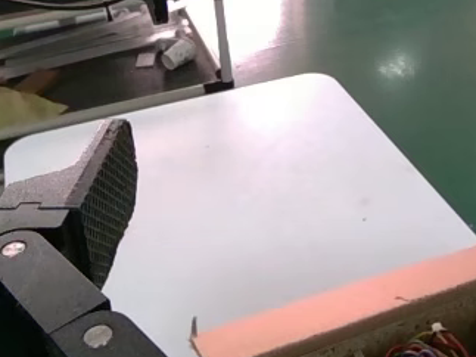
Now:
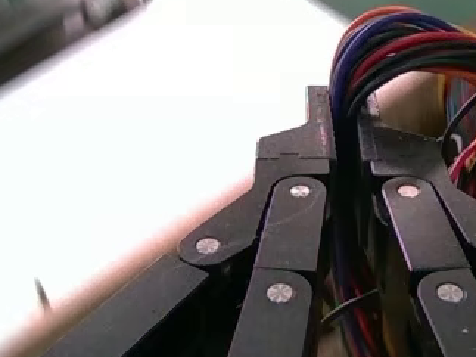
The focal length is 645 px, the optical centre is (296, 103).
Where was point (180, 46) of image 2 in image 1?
[265, 132]
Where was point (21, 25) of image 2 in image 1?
[101, 50]
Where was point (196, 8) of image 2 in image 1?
[284, 102]
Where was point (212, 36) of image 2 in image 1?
[294, 132]
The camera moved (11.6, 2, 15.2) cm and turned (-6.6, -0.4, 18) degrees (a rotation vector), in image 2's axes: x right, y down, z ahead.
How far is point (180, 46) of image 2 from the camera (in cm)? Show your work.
Same point in image 1: (265, 132)
Lens distortion: small
Corrected for the turn = (265, 132) rotated by (6.6, 0.4, -18) degrees = (268, 66)
Disparity in x = 268 − 180 = 88 px
Pixels from centre = 268 − 296 = -28 px
Depth = (focal length × move right − pixels from centre × move ahead) ÷ disparity = (645 × 11.6 − (-28) × 15.2) ÷ 88 = (7482 − (-425.6)) ÷ 88 = 7907.6 ÷ 88 = 89.9 cm
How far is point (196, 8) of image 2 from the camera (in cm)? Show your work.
Same point in image 1: (284, 102)
Lens distortion: small
Corrected for the turn = (284, 102) rotated by (6.6, 0.4, -18) degrees = (277, 32)
Disparity in x = 277 − 196 = 81 px
Pixels from centre = 277 − 296 = -19 px
Depth = (focal length × move right − pixels from centre × move ahead) ÷ disparity = (645 × 11.6 − (-19) × 15.2) ÷ 81 = (7482 − (-288.8)) ÷ 81 = 7770.8 ÷ 81 = 95.9 cm
